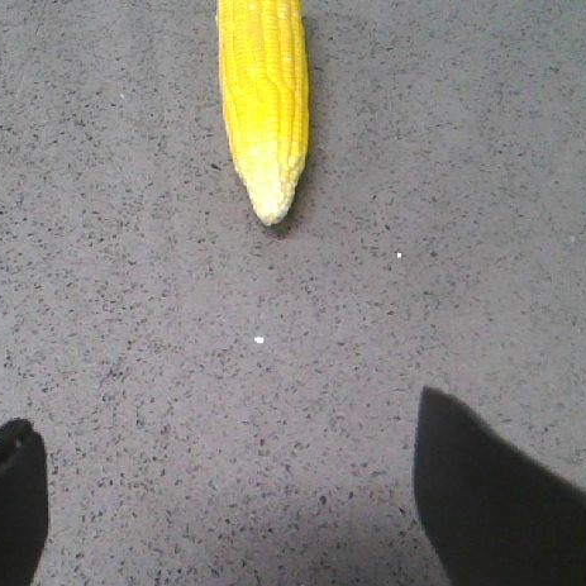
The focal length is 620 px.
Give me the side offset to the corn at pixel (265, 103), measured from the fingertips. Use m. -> Just about 0.017m right.
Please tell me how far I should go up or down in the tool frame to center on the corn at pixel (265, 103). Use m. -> Target offset 0.048m up.
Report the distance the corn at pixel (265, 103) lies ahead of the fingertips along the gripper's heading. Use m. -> Around 0.235m forward.
